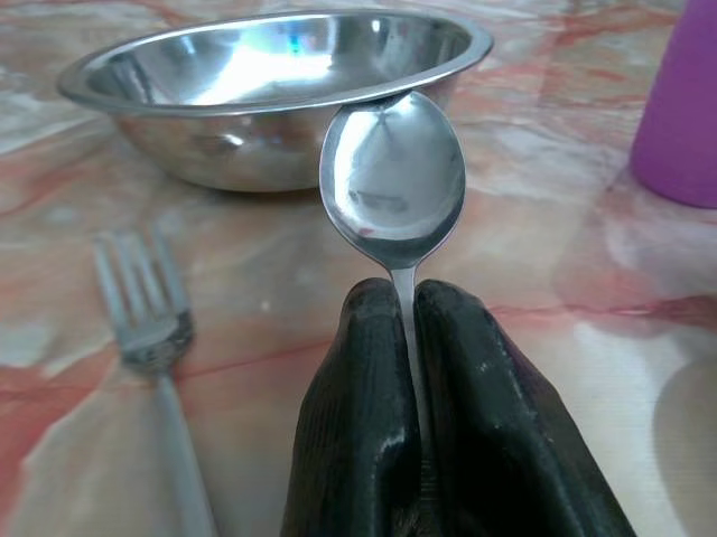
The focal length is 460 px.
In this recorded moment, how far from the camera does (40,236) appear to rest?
7.03 inches

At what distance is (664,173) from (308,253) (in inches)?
6.19

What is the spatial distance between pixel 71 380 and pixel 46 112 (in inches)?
7.72

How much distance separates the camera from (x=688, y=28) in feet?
0.572

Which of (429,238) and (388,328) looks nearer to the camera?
(388,328)

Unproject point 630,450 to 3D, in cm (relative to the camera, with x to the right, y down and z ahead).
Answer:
(7.1, 4.9, 11.8)

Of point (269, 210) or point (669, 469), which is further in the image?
point (269, 210)

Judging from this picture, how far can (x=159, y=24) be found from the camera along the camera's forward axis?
1.259ft

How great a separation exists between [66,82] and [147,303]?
0.091 metres

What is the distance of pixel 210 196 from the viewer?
7.74 inches

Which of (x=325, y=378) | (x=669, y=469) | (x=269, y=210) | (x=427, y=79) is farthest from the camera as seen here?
(x=269, y=210)

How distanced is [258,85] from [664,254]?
0.667ft

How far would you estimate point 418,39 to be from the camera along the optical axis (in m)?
0.222

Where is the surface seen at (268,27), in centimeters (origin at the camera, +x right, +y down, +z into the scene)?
(-4.6, -12.4, 23.8)

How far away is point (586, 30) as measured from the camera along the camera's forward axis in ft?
1.276

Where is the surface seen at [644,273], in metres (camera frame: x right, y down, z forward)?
(0.107, 0.004, 0.167)

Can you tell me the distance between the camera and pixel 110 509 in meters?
0.107

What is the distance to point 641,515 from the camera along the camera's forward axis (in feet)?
0.351

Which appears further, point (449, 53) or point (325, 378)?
point (449, 53)

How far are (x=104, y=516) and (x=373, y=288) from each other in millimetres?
84

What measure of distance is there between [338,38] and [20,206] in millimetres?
170

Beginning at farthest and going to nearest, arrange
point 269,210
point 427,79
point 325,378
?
point 269,210 > point 427,79 > point 325,378

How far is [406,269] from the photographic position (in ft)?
0.378
